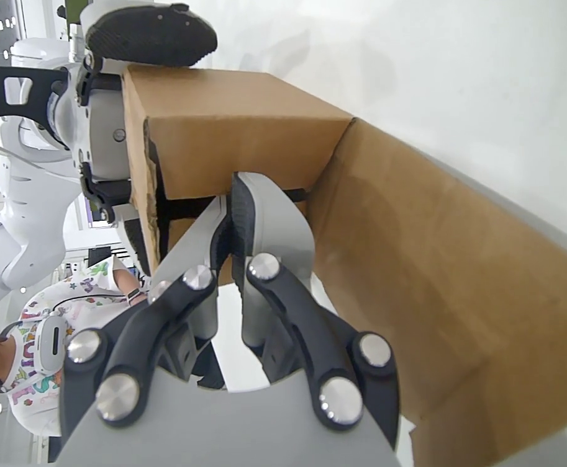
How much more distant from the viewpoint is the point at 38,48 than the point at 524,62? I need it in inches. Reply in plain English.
5.0in behind.
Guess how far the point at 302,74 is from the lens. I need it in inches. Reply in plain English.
The camera is 5.4in from the point at 302,74.
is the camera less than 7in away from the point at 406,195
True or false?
true
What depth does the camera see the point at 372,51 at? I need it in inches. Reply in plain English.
About 4.0in from the camera.
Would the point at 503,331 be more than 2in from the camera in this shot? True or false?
true
